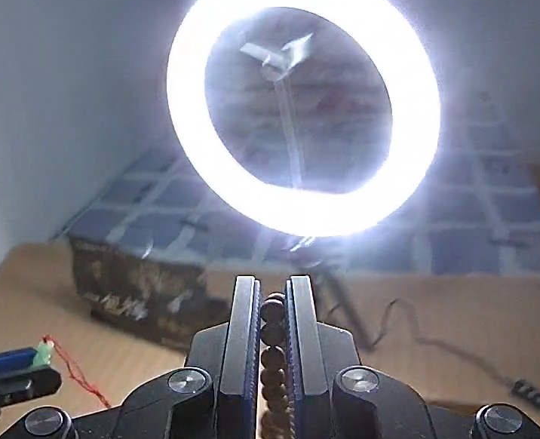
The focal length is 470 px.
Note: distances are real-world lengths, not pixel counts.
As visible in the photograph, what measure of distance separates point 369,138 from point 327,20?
109mm

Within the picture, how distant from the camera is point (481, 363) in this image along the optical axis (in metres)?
0.540

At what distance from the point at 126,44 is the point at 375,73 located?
95.8 centimetres

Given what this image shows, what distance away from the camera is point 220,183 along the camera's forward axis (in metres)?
0.485

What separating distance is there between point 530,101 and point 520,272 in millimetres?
1106

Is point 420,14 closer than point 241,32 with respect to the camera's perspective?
No

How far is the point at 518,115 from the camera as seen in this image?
1.526 meters

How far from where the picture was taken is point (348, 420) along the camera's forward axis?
0.267 ft

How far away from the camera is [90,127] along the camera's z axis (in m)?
1.027

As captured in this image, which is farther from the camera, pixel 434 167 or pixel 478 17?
pixel 478 17

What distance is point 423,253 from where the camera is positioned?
76.1 centimetres

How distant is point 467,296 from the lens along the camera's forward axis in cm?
64.5

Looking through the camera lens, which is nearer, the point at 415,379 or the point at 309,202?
the point at 309,202

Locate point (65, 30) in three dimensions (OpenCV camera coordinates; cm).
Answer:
(-45.2, -40.4, 88.5)

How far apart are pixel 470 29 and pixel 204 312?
4.521ft

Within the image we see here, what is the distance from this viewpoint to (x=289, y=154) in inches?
17.11

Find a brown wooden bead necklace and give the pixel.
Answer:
[272, 348]

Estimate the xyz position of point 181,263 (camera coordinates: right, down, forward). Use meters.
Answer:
(-0.108, 0.055, 0.558)
